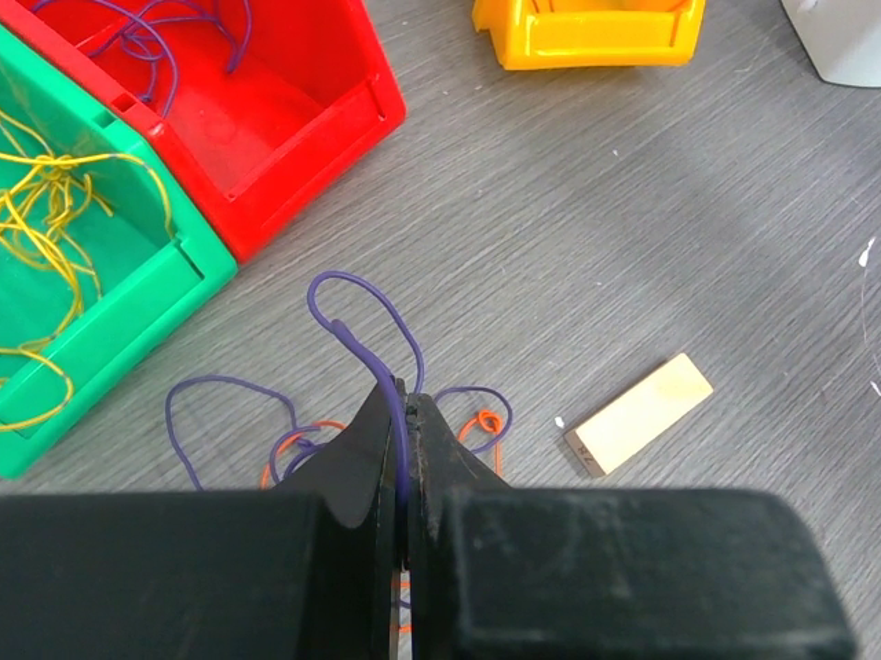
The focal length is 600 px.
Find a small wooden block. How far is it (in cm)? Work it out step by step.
Position in the image: (666, 395)
Endpoints: (625, 394), (655, 436)
Size in pixels = √((655 - 625)² + (436 - 394)²) = 52 px
Physical size ≈ 2.4 cm
Depth = focal length × physical size / size in pixels = 600 × 2.4 / 52 = 27.7 cm
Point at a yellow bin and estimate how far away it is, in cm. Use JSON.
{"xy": [548, 33], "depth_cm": 32.9}
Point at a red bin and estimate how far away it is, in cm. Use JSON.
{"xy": [256, 131], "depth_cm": 32.0}
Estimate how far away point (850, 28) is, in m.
0.387
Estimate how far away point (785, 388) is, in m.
0.315
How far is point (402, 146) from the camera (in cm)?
33.5
